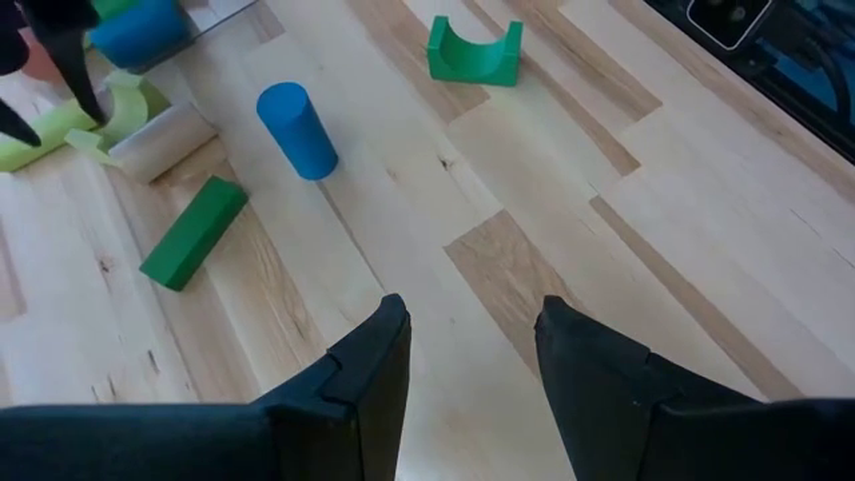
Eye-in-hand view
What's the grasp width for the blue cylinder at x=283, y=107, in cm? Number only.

2.8

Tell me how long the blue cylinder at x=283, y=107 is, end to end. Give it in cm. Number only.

6.4

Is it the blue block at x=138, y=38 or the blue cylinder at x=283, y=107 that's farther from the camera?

blue block

